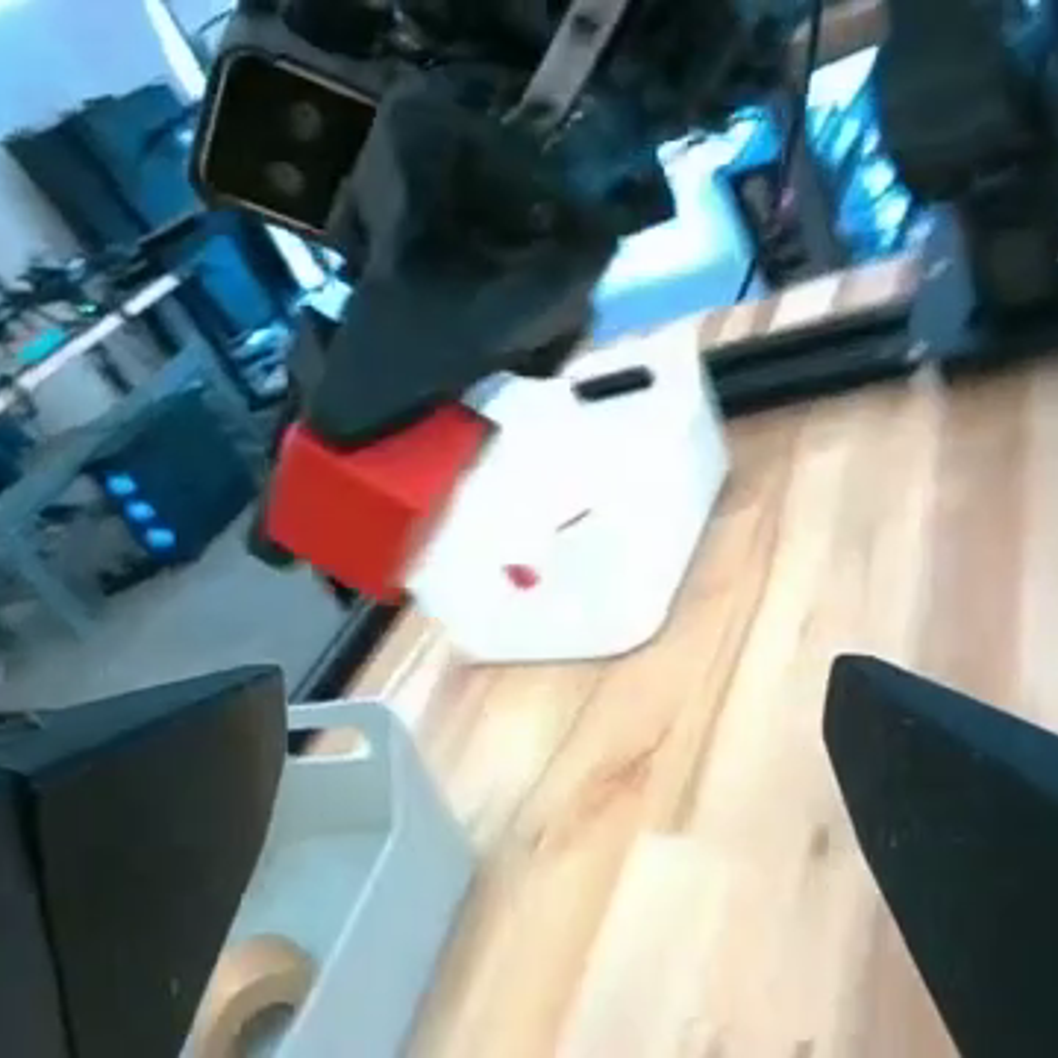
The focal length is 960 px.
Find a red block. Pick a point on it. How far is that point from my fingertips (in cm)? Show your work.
Where the fingertips would meet: at (550, 704), depth ≈ 11.0 cm
Red block: at (357, 501), depth ≈ 18.2 cm
Ahead = object depth - fingertip depth = 18.2 - 11.0 = 7.2 cm
Right of the fingertips ≈ -3.0 cm
Down from the fingertips ≈ -2.6 cm
Total distance = √(ahead² + right² + down²) = √(7.2² + (-3.0)² + (-2.6)²) = 8.2 cm
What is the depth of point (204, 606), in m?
3.014
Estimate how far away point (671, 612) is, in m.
0.483
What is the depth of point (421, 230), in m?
0.199
